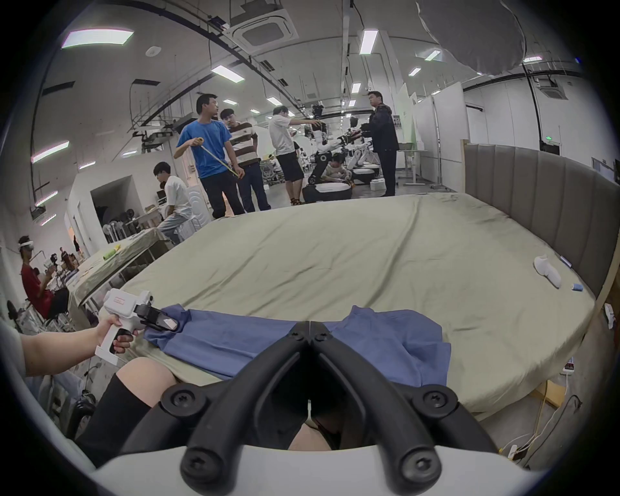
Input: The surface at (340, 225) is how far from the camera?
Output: roughly 777 mm
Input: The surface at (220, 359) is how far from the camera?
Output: roughly 279 mm
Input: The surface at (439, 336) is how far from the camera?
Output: roughly 225 mm
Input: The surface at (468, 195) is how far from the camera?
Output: roughly 881 mm
